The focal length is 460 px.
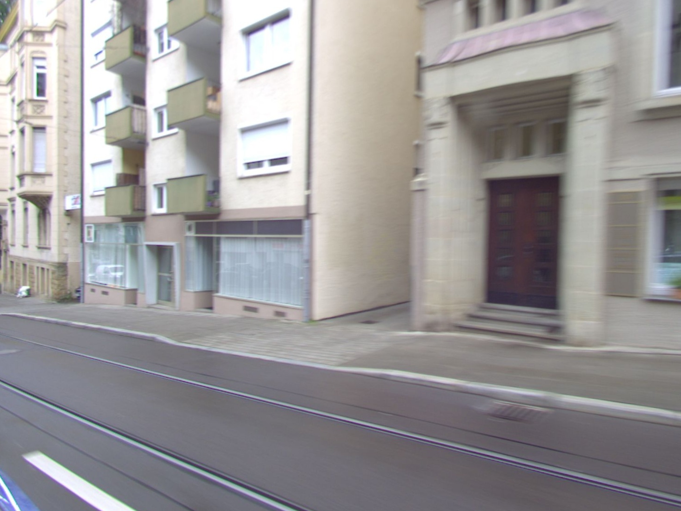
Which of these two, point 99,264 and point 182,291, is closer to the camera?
point 182,291

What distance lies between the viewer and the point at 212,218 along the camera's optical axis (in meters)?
14.0

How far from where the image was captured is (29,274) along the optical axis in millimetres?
27789

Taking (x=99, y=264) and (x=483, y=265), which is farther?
(x=99, y=264)

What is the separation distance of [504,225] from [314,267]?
452 cm

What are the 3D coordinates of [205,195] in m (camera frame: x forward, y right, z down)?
(13.35, -3.78, -1.65)

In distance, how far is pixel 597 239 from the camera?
22.3ft

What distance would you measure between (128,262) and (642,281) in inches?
687

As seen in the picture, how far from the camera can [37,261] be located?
2663 centimetres

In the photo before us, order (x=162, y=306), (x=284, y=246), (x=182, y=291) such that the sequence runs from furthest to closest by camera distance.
(x=162, y=306)
(x=182, y=291)
(x=284, y=246)

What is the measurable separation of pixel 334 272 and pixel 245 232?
118 inches

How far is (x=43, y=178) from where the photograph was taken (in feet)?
79.0

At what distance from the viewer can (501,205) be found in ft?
29.1

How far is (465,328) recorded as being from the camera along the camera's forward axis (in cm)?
846

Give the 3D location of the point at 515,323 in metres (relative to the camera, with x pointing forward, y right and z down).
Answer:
(8.18, 3.16, 1.18)

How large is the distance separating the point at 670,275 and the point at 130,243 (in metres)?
17.0

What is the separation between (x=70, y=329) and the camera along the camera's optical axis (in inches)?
492

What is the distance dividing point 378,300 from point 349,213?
2614 mm

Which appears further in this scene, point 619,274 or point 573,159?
point 573,159

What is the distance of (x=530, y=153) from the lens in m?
8.40

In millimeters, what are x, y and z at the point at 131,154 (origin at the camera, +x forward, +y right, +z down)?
(18519, -8041, -3799)

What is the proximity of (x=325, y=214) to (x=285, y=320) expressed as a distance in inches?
106

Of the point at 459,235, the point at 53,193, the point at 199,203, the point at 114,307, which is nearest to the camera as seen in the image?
the point at 459,235
